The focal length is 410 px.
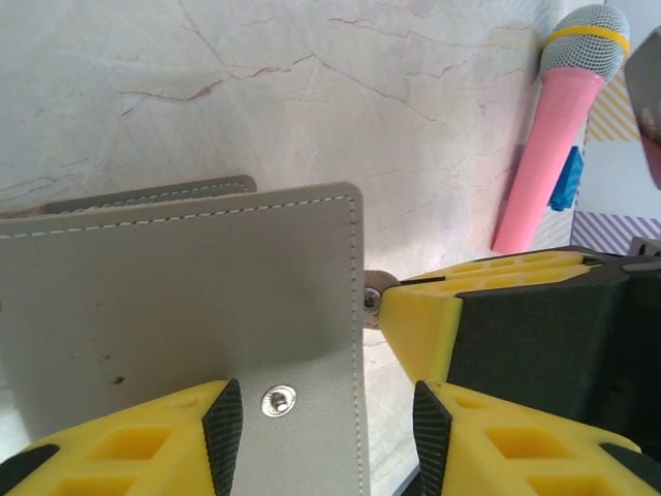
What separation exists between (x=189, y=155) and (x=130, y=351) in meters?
0.057

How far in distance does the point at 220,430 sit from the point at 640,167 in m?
0.564

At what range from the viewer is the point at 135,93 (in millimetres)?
102

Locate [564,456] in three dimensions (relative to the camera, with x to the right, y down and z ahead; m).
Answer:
(0.036, 0.031, 0.061)

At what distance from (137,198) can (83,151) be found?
0.056ft

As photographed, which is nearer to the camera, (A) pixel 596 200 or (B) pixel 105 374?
(B) pixel 105 374

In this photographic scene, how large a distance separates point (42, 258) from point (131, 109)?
0.046 metres

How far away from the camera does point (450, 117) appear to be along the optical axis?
0.218 m

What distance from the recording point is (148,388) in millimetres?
88

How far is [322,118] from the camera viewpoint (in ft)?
0.493

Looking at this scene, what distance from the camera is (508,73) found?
0.855 feet

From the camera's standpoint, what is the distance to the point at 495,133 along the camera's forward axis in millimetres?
264

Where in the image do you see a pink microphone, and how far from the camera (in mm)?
(537,155), 279 mm

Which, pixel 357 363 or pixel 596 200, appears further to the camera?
pixel 596 200

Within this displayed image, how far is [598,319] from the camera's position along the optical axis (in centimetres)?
8.9

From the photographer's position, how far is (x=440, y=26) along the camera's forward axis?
195 mm

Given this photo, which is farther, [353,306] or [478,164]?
[478,164]

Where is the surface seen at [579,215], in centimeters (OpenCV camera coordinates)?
(33.0, -4.4, 51.9)
